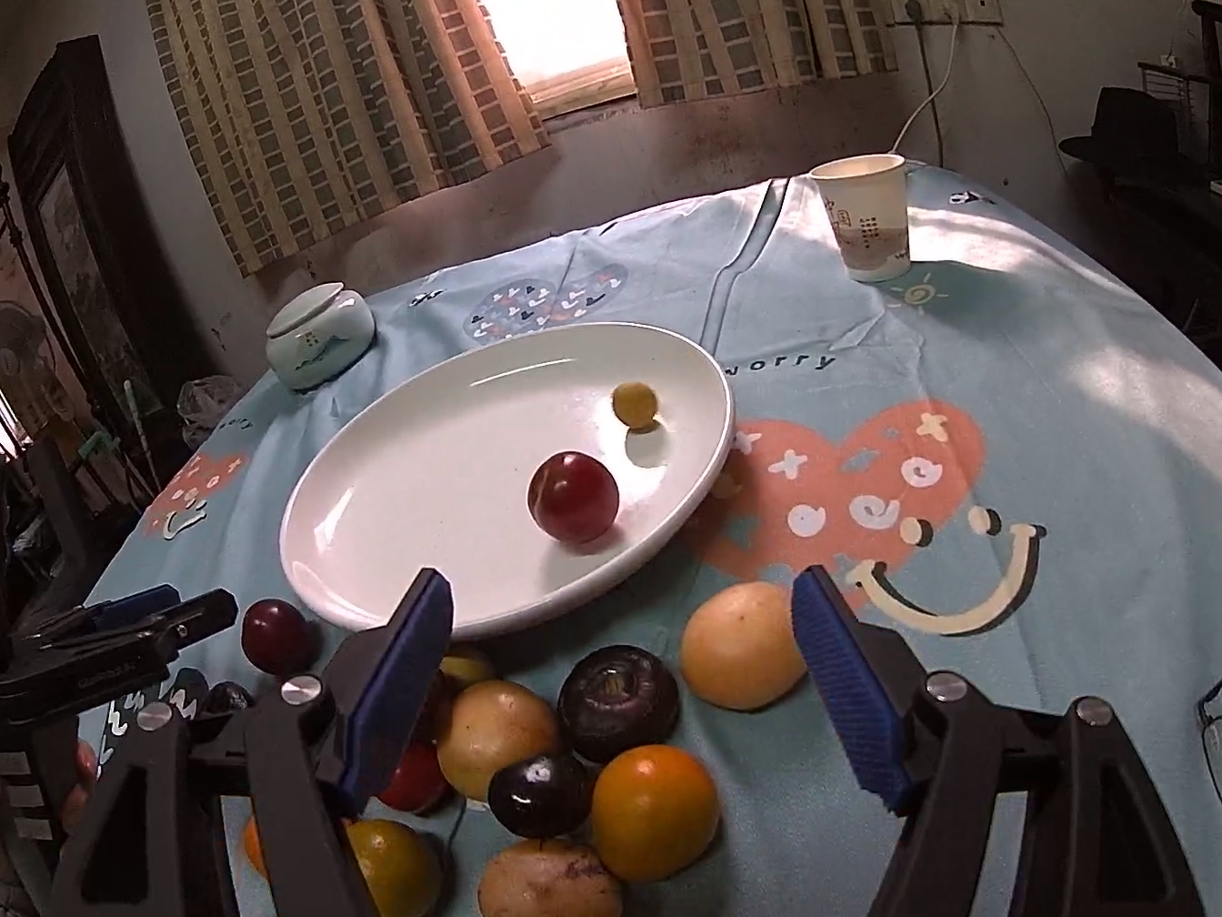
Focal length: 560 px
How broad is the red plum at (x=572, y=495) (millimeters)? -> Probably around 40mm.
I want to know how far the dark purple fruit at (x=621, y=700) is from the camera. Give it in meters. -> It's 0.168m away.
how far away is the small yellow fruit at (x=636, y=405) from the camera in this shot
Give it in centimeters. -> Estimated at 30.1cm.
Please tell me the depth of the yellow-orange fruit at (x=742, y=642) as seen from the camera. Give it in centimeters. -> I'd say 16.7cm.
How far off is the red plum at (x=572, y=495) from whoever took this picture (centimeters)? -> The camera is 22.7cm from the red plum at (x=572, y=495).
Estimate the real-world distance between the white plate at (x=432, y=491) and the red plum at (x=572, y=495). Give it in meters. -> Roughly 0.130m.
